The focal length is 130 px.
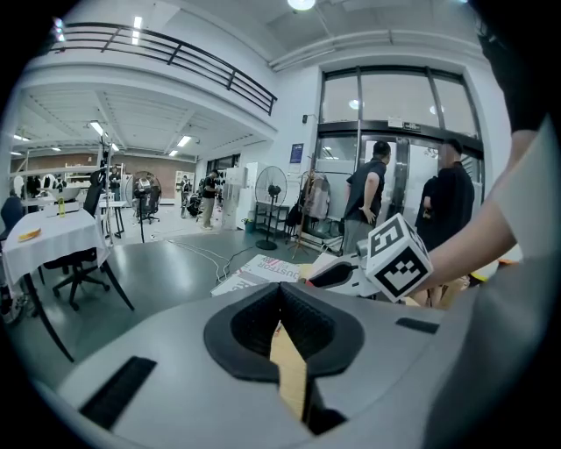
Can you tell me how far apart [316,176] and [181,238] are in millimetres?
2827

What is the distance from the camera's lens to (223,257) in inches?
72.43

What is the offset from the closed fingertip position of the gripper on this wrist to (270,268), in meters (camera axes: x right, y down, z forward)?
(-0.035, 0.100, 0.294)

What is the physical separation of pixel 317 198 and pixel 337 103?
7.902ft

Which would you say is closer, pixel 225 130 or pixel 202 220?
pixel 225 130

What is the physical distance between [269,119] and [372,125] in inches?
88.33

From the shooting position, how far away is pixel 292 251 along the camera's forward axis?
2.397m

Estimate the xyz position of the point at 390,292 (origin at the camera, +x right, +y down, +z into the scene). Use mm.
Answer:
(130, 85, 117)

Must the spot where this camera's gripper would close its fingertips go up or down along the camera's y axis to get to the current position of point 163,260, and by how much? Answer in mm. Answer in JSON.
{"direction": "down", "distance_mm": 493}

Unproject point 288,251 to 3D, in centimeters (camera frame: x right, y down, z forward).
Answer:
(17.7, 56.4, 237.9)

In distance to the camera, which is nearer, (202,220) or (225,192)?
(225,192)

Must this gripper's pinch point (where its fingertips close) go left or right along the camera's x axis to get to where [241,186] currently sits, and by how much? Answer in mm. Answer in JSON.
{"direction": "left", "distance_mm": 966}

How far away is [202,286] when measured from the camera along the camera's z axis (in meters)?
1.213

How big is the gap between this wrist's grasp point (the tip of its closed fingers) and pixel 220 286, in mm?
255

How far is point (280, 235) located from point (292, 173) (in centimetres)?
145.4

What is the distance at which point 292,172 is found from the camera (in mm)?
2828

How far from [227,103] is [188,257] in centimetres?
273.4

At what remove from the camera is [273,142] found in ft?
10.089

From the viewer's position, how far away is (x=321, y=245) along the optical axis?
2.506 m

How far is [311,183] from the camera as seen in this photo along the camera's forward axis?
2.290 meters

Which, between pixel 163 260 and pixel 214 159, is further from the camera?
pixel 214 159

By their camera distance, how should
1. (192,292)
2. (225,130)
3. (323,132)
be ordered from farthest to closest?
(225,130)
(323,132)
(192,292)

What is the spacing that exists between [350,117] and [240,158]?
3276 millimetres

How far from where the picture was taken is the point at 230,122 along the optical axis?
7.339 ft

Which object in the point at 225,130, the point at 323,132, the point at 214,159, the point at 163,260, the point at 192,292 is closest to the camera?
the point at 192,292

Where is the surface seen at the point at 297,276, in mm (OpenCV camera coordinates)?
(56, 170, 380)

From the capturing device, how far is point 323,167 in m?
2.731
